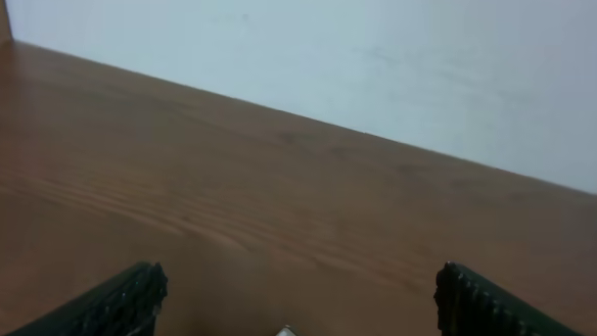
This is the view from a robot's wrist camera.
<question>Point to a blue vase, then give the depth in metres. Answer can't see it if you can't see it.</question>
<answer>can't see it</answer>
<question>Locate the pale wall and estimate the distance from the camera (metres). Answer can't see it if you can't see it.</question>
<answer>(381, 41), 0.539 m</answer>
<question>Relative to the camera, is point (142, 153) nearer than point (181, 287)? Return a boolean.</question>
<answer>false</answer>
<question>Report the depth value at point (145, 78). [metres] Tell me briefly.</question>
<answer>From where the picture was taken, point (145, 78) is about 0.588 m away.</answer>
